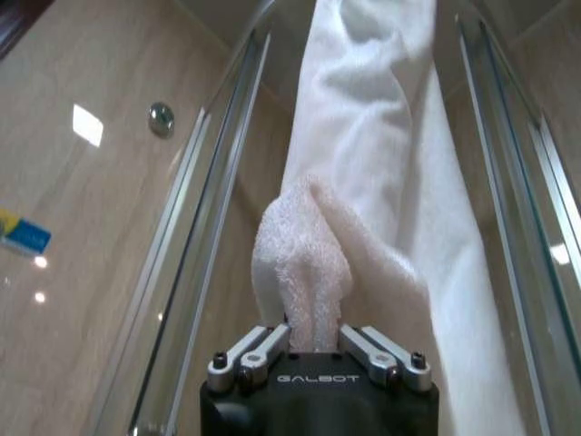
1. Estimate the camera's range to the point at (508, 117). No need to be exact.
Its depth is about 62 cm.
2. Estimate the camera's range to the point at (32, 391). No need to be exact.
Its depth is about 64 cm.
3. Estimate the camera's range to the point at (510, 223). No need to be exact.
Its depth is about 49 cm.
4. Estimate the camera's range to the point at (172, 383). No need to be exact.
Its depth is about 44 cm.
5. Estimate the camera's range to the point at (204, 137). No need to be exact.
Its depth is about 110 cm.
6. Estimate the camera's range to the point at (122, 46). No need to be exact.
Its depth is about 105 cm.
